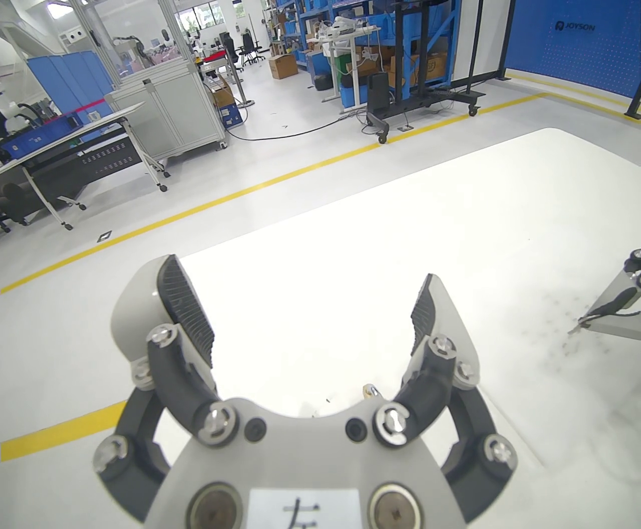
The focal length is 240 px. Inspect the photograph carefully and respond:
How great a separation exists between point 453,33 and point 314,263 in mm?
3221

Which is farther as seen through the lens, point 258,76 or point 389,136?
point 258,76

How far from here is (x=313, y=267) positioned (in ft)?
1.304

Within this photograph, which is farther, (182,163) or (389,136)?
(182,163)

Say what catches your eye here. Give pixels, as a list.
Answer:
- key (574, 330)
- padlock (369, 390)

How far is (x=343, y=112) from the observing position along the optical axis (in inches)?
105.70

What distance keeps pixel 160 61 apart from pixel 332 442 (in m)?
3.300

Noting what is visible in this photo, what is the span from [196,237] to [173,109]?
1695 millimetres

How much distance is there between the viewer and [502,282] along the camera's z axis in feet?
1.048

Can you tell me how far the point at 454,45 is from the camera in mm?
2235

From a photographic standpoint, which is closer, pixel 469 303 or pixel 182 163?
pixel 469 303

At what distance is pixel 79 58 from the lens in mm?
4128

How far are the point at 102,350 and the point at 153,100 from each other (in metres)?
2.367

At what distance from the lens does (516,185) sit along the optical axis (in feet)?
1.430

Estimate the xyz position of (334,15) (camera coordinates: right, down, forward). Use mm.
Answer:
(314, -3262, 2916)

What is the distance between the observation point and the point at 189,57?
213.5cm

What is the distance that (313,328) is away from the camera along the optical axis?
32.9 cm

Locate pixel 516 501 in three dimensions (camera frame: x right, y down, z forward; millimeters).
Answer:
(184, 212, 186)
